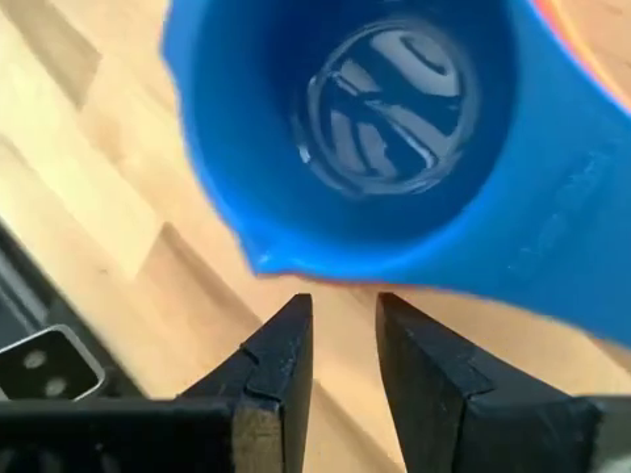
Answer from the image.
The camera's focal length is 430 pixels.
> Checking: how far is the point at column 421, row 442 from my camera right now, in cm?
The camera is 7.5 cm from the point at column 421, row 442.
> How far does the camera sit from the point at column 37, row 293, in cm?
25.1 cm from the camera.
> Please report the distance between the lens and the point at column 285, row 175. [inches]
Close to 4.9 in.
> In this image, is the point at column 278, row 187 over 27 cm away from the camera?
no
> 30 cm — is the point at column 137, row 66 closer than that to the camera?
yes
